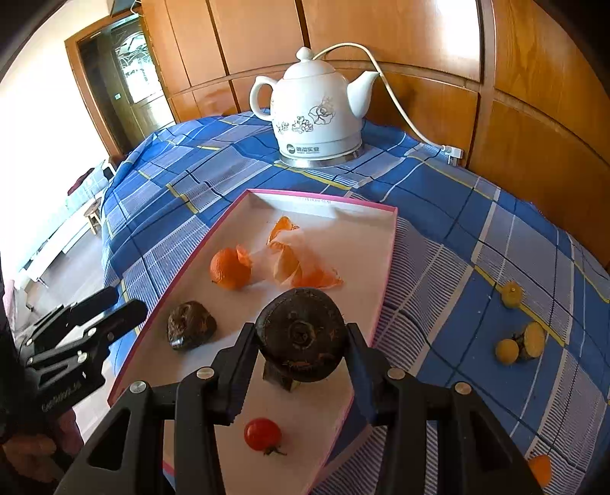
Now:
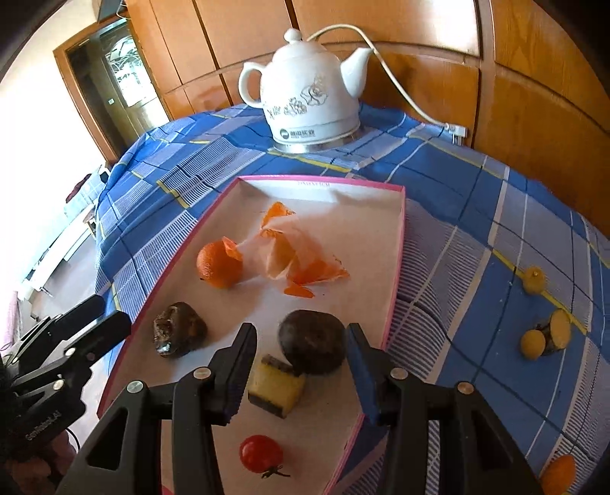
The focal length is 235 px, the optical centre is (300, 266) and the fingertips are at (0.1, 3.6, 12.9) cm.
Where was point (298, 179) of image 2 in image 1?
[303, 196]
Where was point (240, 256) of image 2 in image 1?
[250, 263]
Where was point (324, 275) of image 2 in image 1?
[323, 283]
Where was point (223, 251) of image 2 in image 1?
[235, 258]
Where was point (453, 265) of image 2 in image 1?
[437, 279]
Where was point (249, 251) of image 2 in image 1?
[259, 259]
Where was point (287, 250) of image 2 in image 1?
[292, 260]
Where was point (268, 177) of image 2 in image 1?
[276, 192]
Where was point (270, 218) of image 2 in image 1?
[278, 231]
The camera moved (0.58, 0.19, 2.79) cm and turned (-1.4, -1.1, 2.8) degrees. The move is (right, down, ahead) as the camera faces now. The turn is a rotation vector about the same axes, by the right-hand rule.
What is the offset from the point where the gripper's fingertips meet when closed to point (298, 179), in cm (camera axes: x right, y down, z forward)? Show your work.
Match in image 1: (303, 196)
Lens distortion: too large to triangulate
Depth ≈ 23.1 cm
Right of the camera ≈ -0.2 cm
Down from the camera ≈ -9.0 cm
Offset = (right, down, depth) − fingertips = (-0.2, -9.0, 23.1) − (0.1, 3.6, 12.9) = (-0.3, -12.6, 10.2) cm
Between the fingers? no
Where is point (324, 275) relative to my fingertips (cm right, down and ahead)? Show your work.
Match in image 1: (323, 283)
Lens distortion: small
Corrected for the turn = (323, 283) rotated by (1.4, 1.1, -2.8) degrees = (328, 276)
Disparity in x = 328 − 324 = 4 px, too small to triangulate
Depth ≈ 16.8 cm
Right of the camera = (x − centre x) × depth / focal length = (324 − 300) × 16.8 / 235 = 1.7 cm
Down from the camera = (y − centre y) × depth / focal length = (275 − 266) × 16.8 / 235 = 0.6 cm
Offset = (right, down, depth) − fingertips = (1.7, 0.6, 16.8) − (0.1, 3.6, 12.9) = (1.6, -3.0, 3.9) cm
Between the fingers? no
